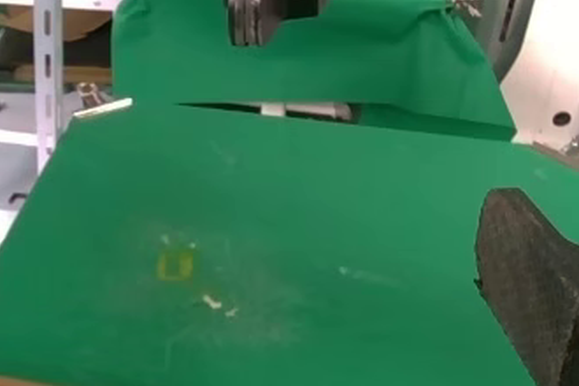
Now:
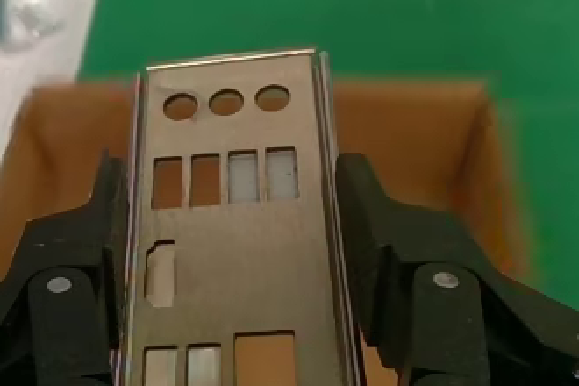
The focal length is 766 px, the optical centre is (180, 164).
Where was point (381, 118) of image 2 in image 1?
out of view
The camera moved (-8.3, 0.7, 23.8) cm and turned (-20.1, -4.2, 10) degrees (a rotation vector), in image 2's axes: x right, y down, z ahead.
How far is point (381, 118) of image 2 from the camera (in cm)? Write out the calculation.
In image 1: out of view, so can't triangulate
Depth by eye ≈ 29.7 cm
